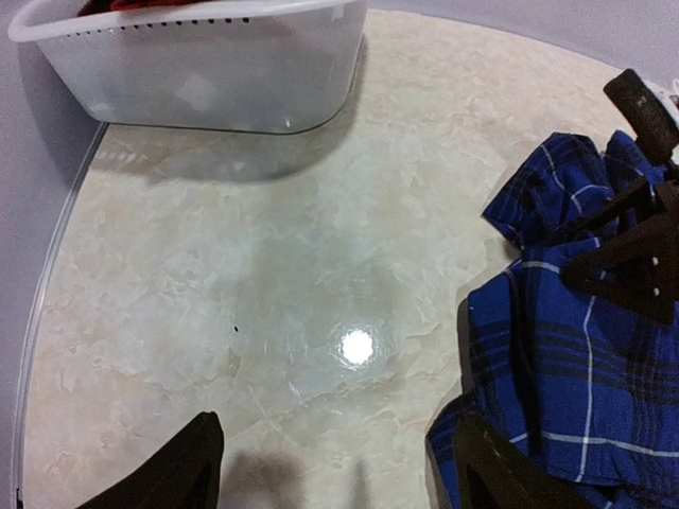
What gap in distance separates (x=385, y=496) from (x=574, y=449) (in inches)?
4.81

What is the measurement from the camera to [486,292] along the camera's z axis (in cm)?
24.0

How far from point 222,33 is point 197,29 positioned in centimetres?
1.7

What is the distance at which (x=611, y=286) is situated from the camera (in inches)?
6.93

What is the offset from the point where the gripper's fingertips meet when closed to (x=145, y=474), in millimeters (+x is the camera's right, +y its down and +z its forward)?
(-41, -5, -34)

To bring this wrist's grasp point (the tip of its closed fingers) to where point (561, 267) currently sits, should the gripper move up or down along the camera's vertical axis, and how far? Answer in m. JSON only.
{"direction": "up", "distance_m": 0.041}

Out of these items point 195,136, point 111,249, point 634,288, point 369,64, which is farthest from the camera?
point 369,64

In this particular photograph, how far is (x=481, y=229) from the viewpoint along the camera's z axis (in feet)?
0.937

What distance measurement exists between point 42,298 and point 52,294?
12 mm

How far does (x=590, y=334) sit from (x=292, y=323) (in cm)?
19.7

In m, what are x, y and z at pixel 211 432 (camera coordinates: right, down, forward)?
(-0.034, 0.050, 0.086)

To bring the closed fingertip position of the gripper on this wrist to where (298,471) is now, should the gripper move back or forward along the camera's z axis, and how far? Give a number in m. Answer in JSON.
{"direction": "forward", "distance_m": 0.110}

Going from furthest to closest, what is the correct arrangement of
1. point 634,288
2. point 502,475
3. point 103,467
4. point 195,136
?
point 195,136
point 103,467
point 634,288
point 502,475

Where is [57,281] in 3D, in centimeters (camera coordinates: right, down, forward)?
(-23.9, 2.8, 24.5)

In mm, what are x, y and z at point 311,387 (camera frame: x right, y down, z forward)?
(-17, 92, 227)

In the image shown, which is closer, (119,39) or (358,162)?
(119,39)

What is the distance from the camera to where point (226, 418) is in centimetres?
21.4

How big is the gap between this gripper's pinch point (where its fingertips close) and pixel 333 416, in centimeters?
13.9

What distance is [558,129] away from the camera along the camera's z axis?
0.350m

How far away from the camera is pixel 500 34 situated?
0.432m

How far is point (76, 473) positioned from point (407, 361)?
0.263m

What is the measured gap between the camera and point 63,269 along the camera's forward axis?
0.250m

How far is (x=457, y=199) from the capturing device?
11.68 inches

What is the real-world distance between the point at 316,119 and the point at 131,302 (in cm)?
21.7

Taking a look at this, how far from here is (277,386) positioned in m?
0.226

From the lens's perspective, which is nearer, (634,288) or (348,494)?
(634,288)

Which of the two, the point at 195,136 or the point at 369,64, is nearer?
the point at 195,136
